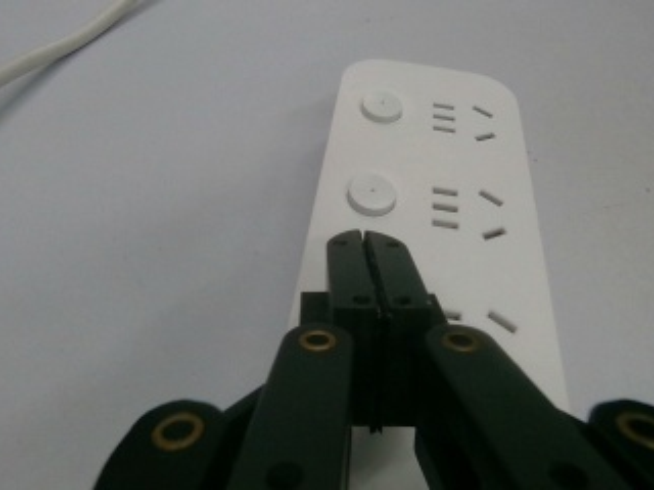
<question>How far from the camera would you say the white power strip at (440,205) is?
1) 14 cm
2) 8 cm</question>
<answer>1</answer>
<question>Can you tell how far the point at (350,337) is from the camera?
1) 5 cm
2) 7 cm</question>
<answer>2</answer>
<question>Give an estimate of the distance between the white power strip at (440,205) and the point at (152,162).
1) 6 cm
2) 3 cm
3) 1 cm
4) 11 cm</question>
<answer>4</answer>
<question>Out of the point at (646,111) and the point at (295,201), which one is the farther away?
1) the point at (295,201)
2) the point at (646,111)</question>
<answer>2</answer>
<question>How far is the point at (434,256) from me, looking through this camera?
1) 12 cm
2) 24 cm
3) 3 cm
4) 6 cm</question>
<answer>1</answer>
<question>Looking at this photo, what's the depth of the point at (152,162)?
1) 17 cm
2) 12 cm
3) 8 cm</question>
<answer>1</answer>
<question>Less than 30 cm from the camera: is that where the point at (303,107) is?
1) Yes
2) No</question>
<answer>1</answer>
